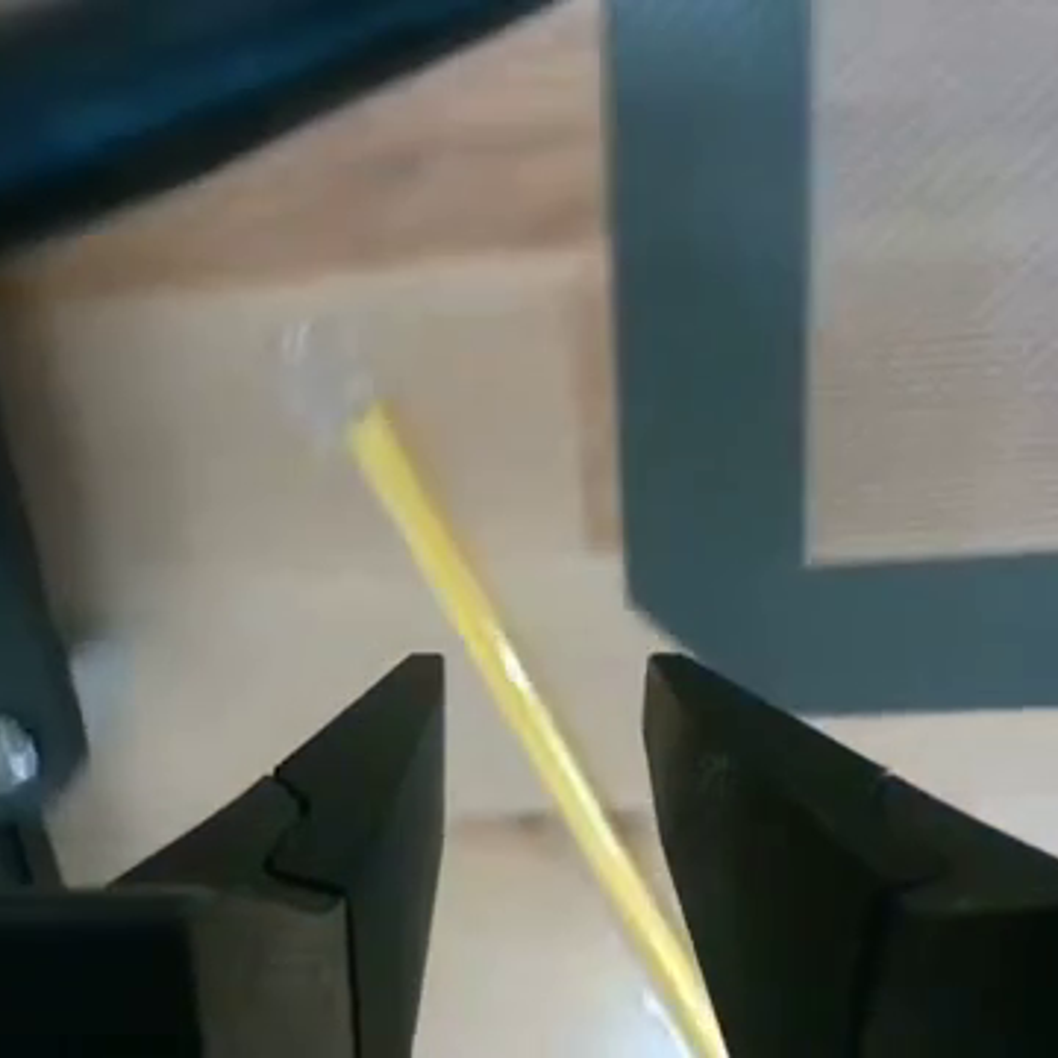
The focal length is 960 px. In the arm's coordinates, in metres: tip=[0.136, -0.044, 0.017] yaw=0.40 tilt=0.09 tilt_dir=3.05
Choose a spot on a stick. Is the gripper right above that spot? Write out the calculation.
Stick: pixel (474, 615)
Going straight down, the gripper lands at: (550, 579)
Offset right in the picture ~ -0.011 m
Offset up in the picture ~ -0.006 m
Picture right, in the arm's axes = (cos(yaw), sin(yaw)) = (cos(0.40), sin(0.40)) = (0.921, 0.389)
Picture up, in the arm's axes = (-sin(yaw), cos(yaw)) = (-0.389, 0.921)
Move = offset right * picture right + offset up * picture up = -0.011 * (0.921, 0.389) + (-0.006) * (-0.389, 0.921) = (-0.008, -0.010) m
New position = tip + move = (0.136, -0.044) + (-0.008, -0.010) = (0.128, -0.054) m
Length of the move = sqrt((-0.008)**2 + (-0.010)**2) = 0.013 m
Lined up (within 0.02 m)? 0.013 < 0.02, so yes
